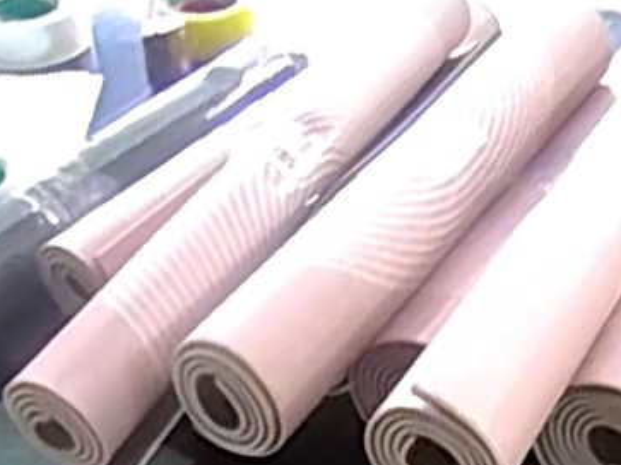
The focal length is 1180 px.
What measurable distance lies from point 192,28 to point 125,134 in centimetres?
27.1

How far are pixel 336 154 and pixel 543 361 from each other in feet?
0.874

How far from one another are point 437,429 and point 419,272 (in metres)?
0.189

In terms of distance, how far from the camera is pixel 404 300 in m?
0.743

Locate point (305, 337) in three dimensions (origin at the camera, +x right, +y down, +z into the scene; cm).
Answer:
(-0.3, 5.9, 66.1)

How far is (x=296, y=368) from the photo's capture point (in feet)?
2.154

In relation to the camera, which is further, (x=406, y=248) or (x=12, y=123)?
(x=12, y=123)

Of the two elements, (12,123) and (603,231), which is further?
(12,123)

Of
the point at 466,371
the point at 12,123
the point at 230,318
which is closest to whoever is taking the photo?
the point at 466,371

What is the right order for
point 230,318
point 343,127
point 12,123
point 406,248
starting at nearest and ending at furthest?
point 230,318, point 406,248, point 343,127, point 12,123

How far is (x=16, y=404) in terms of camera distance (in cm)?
66.9

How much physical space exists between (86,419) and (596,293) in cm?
29.9

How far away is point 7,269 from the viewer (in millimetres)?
889

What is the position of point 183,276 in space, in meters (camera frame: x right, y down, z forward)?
(-0.077, 0.027, 0.727)

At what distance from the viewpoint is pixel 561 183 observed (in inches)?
29.36

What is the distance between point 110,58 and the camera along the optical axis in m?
1.306

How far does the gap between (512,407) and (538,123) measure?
337mm

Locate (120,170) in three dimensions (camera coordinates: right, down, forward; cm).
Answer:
(-15.3, -5.0, 97.3)

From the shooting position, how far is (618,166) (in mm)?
763

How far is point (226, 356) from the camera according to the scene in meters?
0.643

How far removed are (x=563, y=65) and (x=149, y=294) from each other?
38.4 centimetres

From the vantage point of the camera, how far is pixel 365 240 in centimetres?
73.3

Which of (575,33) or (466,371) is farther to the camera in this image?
(575,33)
